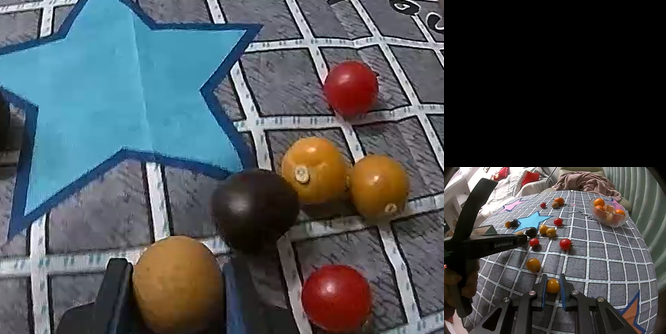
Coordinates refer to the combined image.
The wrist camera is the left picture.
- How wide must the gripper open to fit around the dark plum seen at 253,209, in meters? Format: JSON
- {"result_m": 0.025}
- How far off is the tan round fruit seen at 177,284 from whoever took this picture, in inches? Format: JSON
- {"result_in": 4.2}
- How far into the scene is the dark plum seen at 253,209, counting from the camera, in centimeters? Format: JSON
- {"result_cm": 12.4}
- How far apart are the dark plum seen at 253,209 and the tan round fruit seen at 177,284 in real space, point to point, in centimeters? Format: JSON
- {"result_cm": 3.3}
